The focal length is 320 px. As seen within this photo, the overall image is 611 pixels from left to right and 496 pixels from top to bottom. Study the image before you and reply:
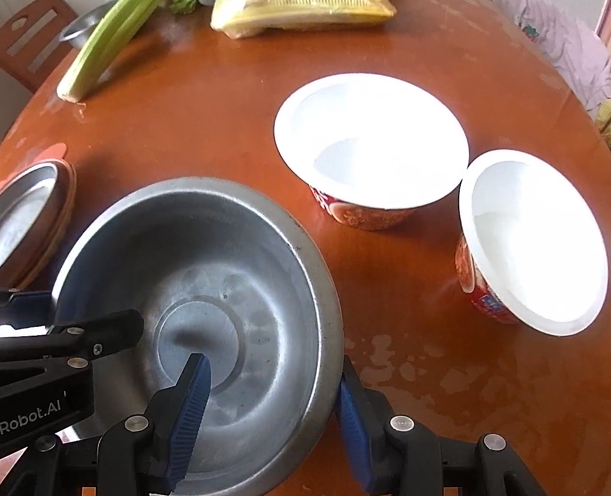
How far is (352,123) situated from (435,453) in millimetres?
204

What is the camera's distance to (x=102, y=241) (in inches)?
5.45

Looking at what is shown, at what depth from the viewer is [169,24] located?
380mm

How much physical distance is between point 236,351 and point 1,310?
0.122 metres

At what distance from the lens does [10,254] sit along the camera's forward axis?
0.470 ft

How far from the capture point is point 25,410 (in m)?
0.049

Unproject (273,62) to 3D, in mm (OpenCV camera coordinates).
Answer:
(-28, -192, 290)

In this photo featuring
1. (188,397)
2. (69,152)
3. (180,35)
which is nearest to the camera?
(188,397)

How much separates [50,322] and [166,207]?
0.087 meters

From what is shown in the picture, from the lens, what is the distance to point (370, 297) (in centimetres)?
17.9

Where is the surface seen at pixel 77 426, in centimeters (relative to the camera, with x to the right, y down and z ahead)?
(-10.4, 8.1, 10.2)

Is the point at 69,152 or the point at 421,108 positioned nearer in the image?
the point at 421,108

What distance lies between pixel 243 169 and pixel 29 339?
180 millimetres

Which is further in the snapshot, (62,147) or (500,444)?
(62,147)

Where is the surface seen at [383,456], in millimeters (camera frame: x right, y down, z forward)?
(21, 51, 66)

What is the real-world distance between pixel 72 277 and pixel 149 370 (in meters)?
0.064

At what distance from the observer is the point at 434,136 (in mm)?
180

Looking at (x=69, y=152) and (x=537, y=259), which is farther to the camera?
(x=69, y=152)

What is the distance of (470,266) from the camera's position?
15.2cm

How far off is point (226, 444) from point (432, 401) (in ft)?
0.362

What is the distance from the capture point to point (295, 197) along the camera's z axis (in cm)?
21.2

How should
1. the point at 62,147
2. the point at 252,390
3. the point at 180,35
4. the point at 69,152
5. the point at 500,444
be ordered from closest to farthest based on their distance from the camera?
the point at 500,444
the point at 252,390
the point at 62,147
the point at 69,152
the point at 180,35

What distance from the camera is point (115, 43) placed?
29.5 cm
